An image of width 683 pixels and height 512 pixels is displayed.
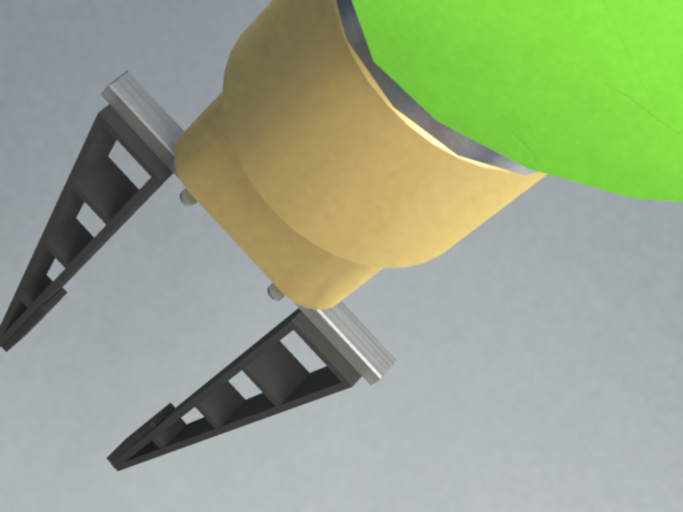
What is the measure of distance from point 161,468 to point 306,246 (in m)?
0.270

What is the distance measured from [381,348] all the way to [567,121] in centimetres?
14.6

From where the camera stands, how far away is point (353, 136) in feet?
1.243

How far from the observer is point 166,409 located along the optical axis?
21.42 inches

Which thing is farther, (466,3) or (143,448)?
(143,448)

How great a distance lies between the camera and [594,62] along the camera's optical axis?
1.042 ft

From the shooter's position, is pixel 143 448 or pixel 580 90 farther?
pixel 143 448

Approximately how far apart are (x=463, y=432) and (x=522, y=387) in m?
0.031

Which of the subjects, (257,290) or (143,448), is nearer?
(143,448)

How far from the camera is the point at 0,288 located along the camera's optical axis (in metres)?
0.721

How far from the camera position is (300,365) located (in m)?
0.504

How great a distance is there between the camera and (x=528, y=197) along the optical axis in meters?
0.736

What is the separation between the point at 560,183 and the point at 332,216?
0.353 m

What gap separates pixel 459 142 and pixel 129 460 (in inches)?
9.09

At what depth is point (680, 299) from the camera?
2.356ft

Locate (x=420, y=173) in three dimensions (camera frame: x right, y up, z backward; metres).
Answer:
(0.017, 0.018, -0.379)

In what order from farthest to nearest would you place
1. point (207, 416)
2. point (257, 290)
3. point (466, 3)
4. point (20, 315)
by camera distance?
1. point (257, 290)
2. point (20, 315)
3. point (207, 416)
4. point (466, 3)

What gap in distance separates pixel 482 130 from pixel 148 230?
391 millimetres

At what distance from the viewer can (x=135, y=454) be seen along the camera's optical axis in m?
0.559

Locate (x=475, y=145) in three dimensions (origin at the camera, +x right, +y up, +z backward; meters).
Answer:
(0.028, 0.023, -0.365)

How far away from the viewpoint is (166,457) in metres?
0.693

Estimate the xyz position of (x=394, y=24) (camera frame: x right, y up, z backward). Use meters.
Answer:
(0.010, 0.043, -0.327)

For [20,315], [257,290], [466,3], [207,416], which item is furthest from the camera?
[257,290]
